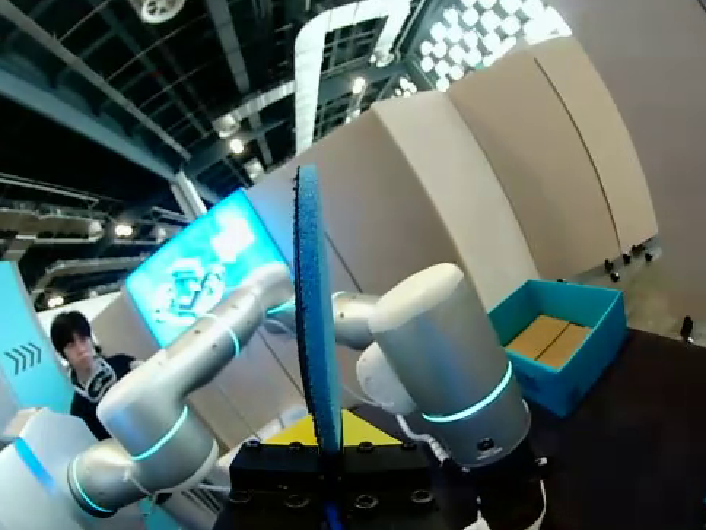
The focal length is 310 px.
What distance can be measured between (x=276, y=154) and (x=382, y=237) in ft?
21.423

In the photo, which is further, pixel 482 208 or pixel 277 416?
pixel 277 416

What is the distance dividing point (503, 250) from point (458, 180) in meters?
0.592

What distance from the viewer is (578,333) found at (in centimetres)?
67.8

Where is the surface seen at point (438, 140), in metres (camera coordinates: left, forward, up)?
(-0.562, 1.850, 0.819)

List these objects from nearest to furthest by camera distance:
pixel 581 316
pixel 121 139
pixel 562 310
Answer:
pixel 581 316 → pixel 562 310 → pixel 121 139

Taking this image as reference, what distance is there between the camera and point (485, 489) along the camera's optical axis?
23.3 cm

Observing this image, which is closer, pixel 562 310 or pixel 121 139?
pixel 562 310

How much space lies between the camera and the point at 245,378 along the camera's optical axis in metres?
2.100

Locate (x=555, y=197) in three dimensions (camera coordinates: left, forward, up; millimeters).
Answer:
(-1465, 1850, 525)

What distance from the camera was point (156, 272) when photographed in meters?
1.644

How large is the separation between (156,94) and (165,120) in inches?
34.24

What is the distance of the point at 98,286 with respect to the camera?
554.1 centimetres

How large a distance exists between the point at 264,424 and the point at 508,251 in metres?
2.265

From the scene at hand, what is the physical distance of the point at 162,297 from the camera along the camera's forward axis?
166.3 centimetres

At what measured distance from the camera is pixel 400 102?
175.8 cm

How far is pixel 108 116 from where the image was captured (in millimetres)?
3526

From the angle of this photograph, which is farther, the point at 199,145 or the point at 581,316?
the point at 199,145

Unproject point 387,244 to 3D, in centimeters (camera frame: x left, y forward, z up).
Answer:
(-21.8, 194.7, 13.1)

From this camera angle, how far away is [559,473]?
1.232 ft

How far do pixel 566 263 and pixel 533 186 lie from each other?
0.660 meters

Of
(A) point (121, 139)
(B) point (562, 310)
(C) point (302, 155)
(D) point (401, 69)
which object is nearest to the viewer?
(B) point (562, 310)

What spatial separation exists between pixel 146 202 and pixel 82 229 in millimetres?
1663
